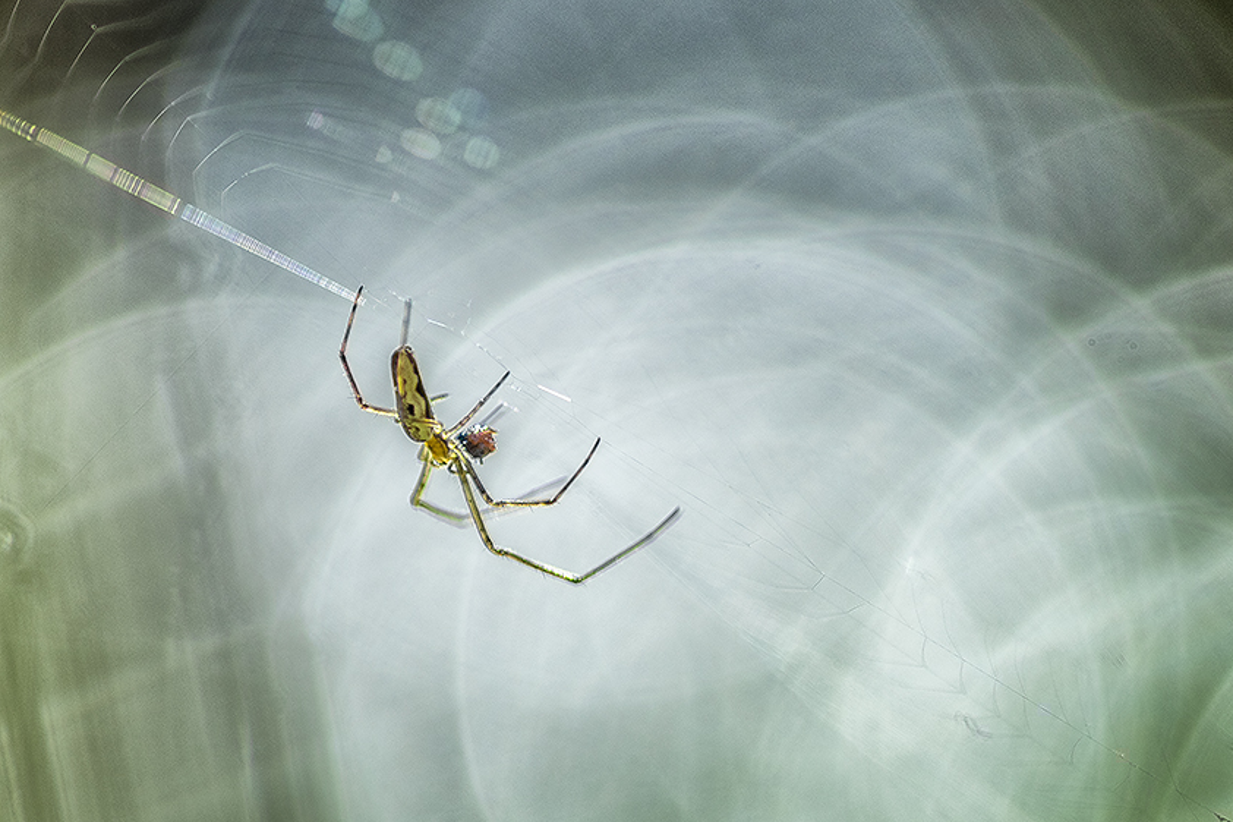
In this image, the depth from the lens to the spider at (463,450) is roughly 49 mm.
